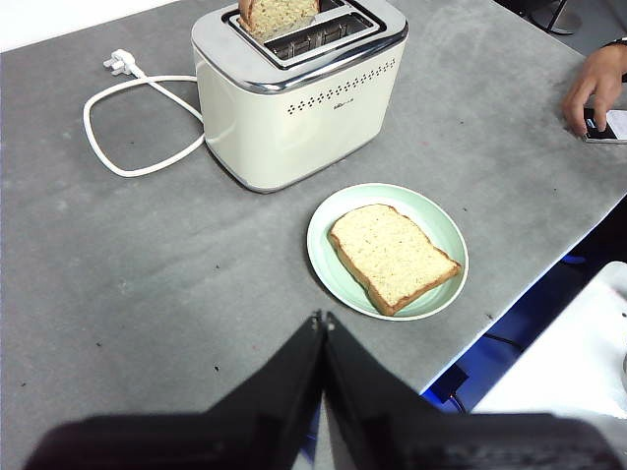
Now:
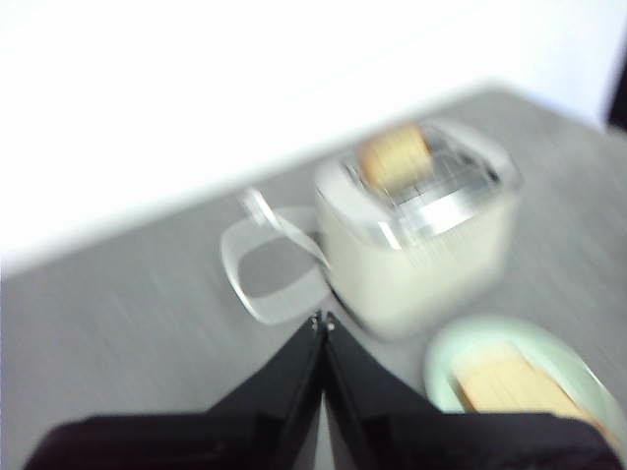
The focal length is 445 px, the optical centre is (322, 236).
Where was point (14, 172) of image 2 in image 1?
out of view
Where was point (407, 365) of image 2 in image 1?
[290, 224]
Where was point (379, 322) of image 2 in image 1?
[259, 180]
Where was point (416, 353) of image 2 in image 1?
[297, 211]
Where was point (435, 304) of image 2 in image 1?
[317, 162]
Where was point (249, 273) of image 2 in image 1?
[109, 131]
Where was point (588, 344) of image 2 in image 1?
[452, 197]
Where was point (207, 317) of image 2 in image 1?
[60, 180]
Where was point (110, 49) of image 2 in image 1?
out of view
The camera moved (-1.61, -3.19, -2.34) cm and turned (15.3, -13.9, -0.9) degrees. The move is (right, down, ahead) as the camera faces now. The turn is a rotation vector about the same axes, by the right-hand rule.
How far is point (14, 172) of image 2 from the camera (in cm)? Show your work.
In image 1: out of view, so can't triangulate
Estimated depth ≈ 69.5 cm
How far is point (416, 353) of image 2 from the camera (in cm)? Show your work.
In image 1: (297, 211)
Lens distortion: small
Without the rotation = (297, 211) rotated by (-15.3, 13.9, 0.9) degrees = (407, 333)
Disparity in y = 333 − 353 = -20 px
Pixels from centre = 333 − 236 = 97 px
Depth = (focal length × move down − pixels from centre × move ahead) ÷ disparity = (445 × (-3.19) − 97 × (-2.34)) ÷ (-20) = (-1419.55 − (-226.98)) ÷ (-20) = -1192.57 ÷ (-20) = 59.6 cm
